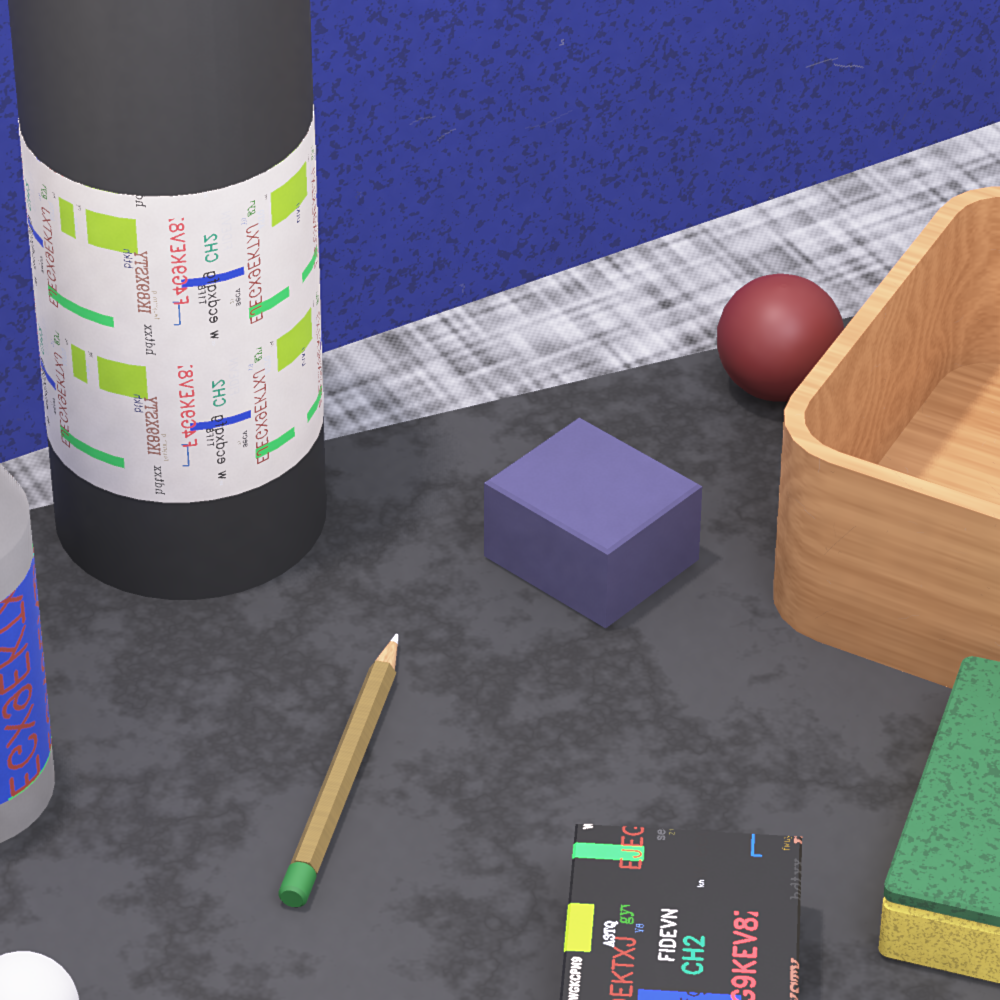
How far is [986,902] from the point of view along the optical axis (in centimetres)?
108.4

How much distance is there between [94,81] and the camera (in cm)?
110.6

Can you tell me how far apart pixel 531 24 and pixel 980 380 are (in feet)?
1.566

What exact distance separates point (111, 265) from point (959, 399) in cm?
31.2

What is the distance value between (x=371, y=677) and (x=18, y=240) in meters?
0.519

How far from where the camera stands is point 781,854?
3.606ft

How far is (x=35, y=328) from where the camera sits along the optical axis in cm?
168.2

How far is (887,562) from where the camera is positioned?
1.178 meters

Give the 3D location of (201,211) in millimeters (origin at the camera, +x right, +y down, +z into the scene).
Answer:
(-87, -84, 1133)

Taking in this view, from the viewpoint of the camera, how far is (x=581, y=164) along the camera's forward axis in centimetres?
179.5

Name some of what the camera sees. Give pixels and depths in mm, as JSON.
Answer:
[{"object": "block", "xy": [592, 521], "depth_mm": 1206}]

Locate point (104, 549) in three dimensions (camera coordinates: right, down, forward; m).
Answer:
(-0.124, 0.016, 1.222)

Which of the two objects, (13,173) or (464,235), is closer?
(13,173)

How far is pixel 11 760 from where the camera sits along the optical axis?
44.34 inches

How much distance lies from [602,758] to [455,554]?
10.5 cm

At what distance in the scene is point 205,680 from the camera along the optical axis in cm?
119.7

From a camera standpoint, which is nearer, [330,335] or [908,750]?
[908,750]

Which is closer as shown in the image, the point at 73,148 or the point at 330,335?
the point at 73,148
